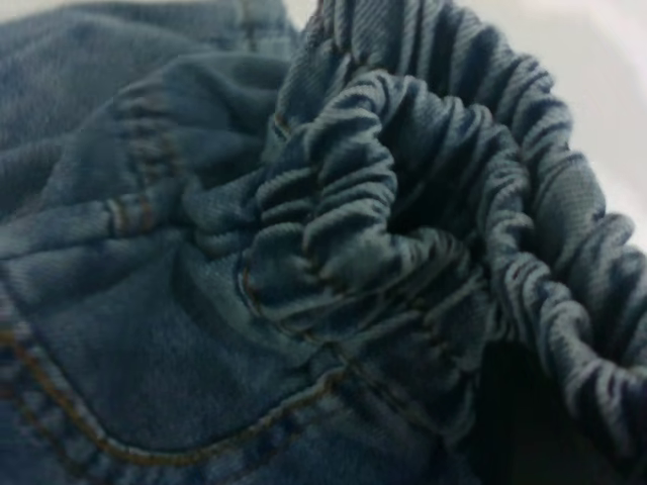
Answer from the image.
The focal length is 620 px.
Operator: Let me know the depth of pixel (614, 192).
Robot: Roughly 31.9 centimeters.
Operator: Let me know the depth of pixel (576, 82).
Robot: Roughly 32.8 centimeters.
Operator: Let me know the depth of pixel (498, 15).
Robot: Roughly 31.1 centimeters.
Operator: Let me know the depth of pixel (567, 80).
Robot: Roughly 32.4 centimeters.
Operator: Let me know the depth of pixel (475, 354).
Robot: Roughly 13.7 centimeters.
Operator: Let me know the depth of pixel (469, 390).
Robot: Roughly 14.3 centimeters.
